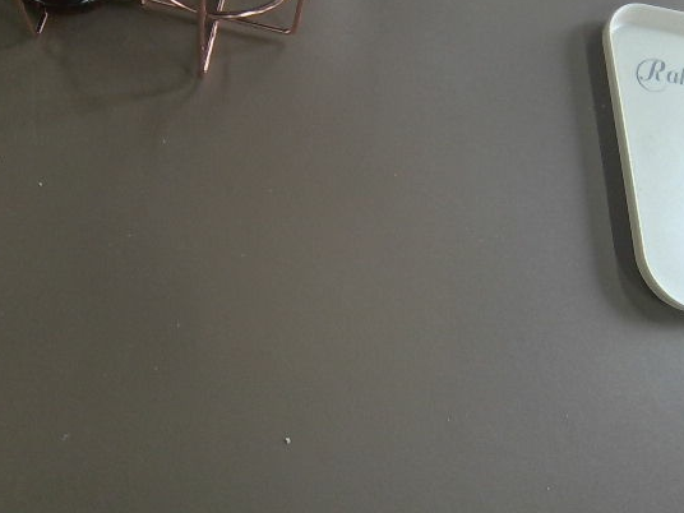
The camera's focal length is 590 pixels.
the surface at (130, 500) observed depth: 26.9 cm
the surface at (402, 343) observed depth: 31.8 cm
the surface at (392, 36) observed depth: 37.3 cm
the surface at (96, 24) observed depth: 32.9 cm
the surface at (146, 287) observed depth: 29.6 cm
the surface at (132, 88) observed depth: 32.4 cm
